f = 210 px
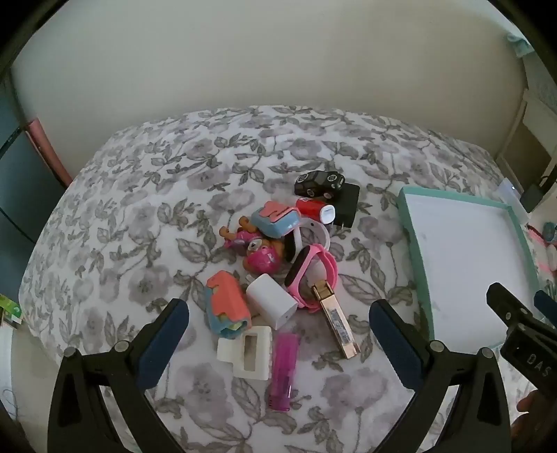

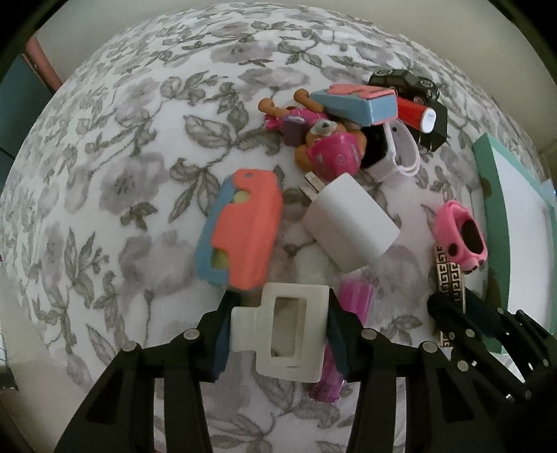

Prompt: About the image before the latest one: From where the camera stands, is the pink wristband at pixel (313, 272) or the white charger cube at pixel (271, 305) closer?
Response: the white charger cube

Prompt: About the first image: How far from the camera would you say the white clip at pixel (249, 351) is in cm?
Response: 17.6cm

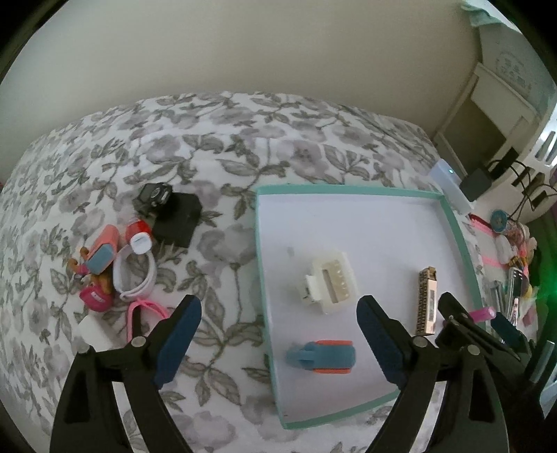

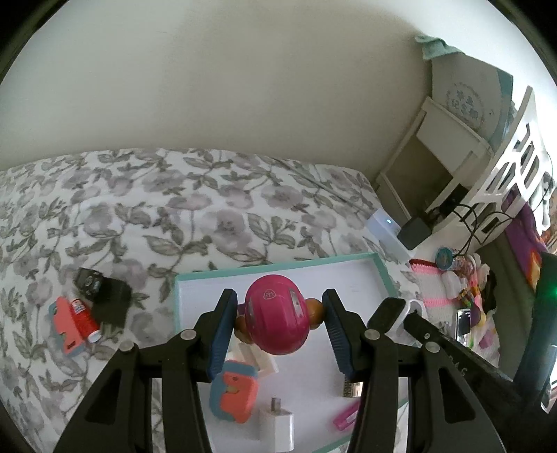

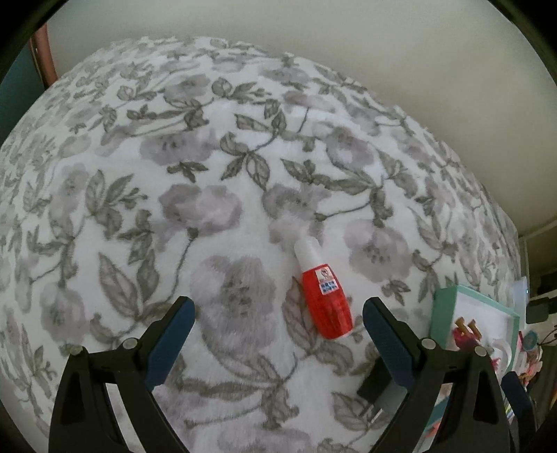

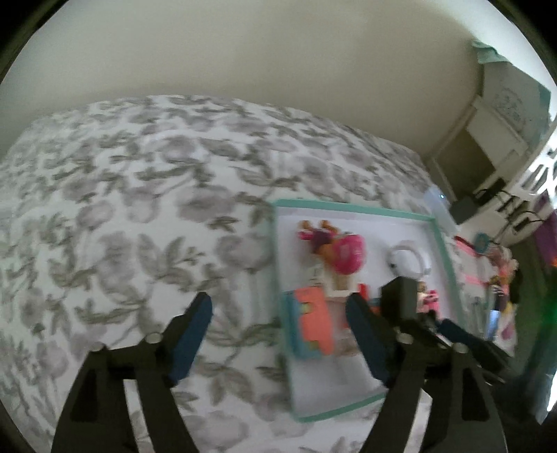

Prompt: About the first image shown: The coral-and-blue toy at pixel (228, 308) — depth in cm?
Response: 18.5cm

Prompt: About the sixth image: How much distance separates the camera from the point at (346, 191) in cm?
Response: 31.7cm

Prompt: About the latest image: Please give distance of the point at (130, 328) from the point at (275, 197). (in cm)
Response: 23.3cm

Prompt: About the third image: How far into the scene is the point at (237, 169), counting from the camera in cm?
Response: 26.4cm

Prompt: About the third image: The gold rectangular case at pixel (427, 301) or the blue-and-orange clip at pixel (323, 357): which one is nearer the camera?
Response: the blue-and-orange clip

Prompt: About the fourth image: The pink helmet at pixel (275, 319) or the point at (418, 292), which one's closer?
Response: the pink helmet at pixel (275, 319)

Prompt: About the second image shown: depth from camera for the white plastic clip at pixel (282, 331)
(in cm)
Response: 10.2cm

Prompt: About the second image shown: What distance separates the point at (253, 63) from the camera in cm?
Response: 17.3cm

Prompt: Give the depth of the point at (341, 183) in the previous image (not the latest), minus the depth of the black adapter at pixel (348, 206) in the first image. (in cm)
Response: -6.0cm

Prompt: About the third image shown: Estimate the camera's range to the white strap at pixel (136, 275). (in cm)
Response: 19.2cm

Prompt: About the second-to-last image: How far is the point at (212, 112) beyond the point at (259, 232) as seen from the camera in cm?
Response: 3.1cm

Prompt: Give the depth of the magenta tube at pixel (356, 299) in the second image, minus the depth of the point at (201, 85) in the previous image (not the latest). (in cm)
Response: -9.0cm

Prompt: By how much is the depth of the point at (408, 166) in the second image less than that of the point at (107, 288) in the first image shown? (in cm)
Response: 10.3cm

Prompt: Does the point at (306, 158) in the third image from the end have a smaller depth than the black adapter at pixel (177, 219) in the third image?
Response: no

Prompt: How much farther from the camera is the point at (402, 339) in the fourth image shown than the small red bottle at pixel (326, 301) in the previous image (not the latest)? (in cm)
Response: 2.5cm

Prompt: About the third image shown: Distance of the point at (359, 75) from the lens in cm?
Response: 34.9cm

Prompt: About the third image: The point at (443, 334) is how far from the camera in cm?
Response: 9.7cm

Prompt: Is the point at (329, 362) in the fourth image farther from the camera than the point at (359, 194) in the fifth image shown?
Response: yes

